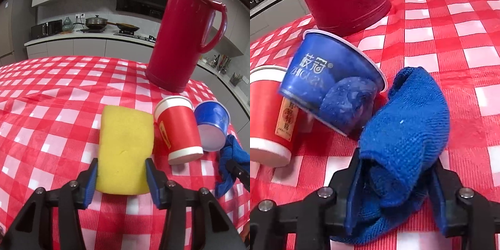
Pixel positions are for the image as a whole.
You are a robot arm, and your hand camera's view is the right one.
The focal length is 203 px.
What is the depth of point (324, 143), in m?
0.172
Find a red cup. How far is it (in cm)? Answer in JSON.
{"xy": [266, 118], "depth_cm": 14.5}
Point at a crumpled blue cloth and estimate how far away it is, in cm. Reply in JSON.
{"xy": [408, 131], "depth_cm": 8.8}
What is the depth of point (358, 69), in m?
0.136
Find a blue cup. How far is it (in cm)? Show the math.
Location: (329, 79)
Endpoints: (313, 115), (354, 45)
Size in pixels = sqrt((354 - 313)^2 + (115 - 45)^2) = 81 px
True size: about 5.5 cm
Depth = focal length * true size / size in pixels = 203 * 5.5 / 81 = 13.8 cm
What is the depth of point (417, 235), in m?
0.106
